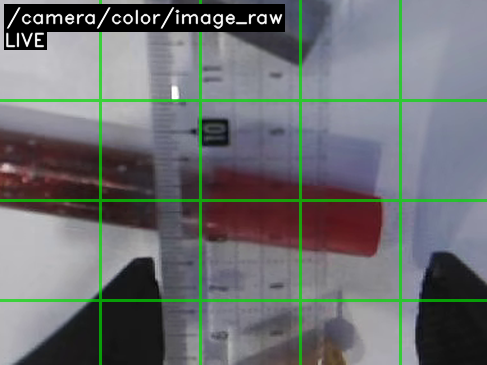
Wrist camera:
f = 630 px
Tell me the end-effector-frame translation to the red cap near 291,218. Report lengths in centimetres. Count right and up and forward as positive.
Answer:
(0.1, 1.1, 0.1)
